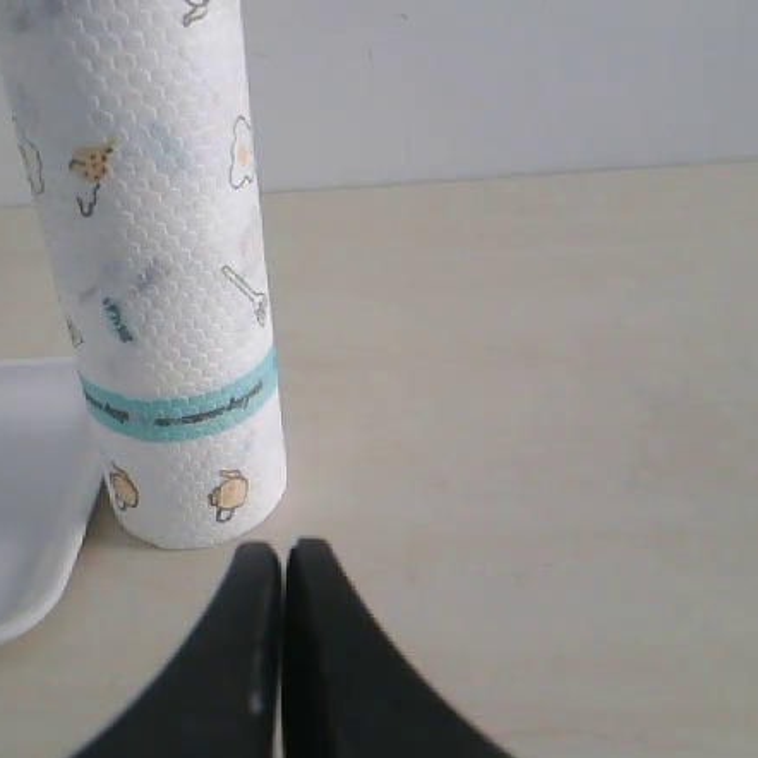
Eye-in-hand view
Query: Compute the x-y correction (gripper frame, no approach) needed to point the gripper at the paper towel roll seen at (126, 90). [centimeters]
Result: Shift 4.7 centimeters to the left and 6.4 centimeters up.
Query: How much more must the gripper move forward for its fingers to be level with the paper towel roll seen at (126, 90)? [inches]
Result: 6.7 inches in the pointing direction.
